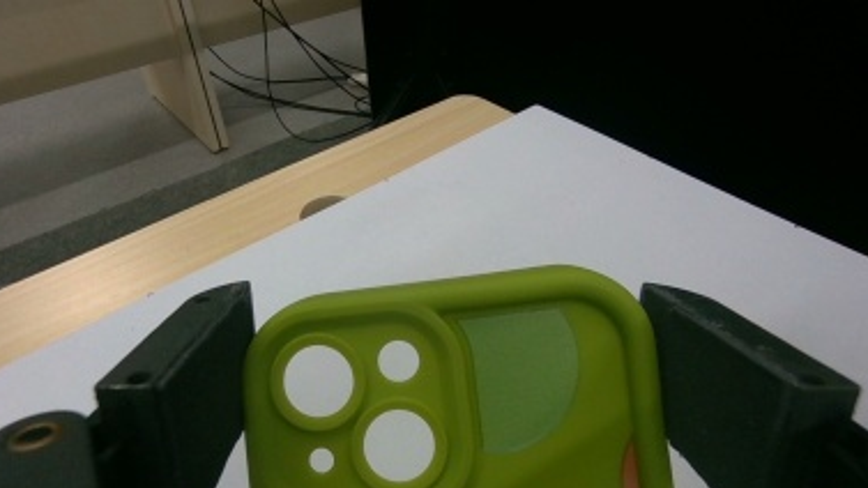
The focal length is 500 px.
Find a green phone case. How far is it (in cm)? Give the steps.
Position in the image: (452, 397)
Opposite edges: (247, 408), (659, 408)
Size in pixels = 659 - 247 = 412 px
True size: about 7.2 cm
Depth = focal length * true size / size in pixels = 500 * 7.2 / 412 = 8.7 cm
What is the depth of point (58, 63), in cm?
129.5
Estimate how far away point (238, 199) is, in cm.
44.1
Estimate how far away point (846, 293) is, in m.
0.323
